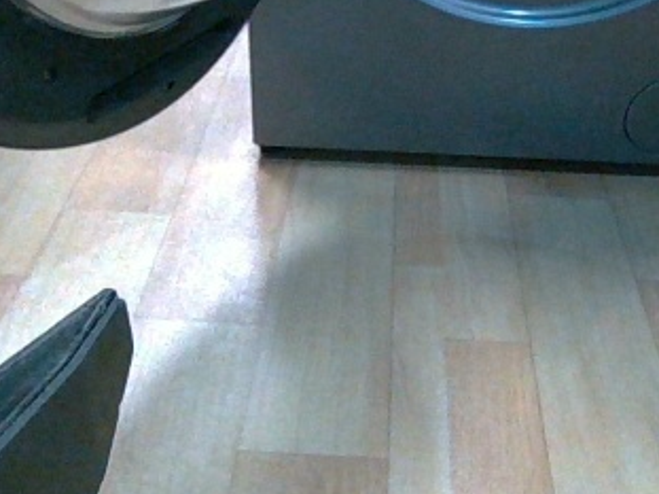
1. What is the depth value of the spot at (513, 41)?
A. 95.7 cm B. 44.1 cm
A
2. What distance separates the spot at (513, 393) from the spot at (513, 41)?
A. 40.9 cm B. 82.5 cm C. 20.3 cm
A
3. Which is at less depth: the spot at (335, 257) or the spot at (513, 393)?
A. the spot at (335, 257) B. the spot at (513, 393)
B
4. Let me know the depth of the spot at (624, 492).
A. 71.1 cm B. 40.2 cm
A
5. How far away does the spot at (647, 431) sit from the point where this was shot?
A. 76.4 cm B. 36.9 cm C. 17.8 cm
A
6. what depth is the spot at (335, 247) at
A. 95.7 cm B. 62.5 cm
A
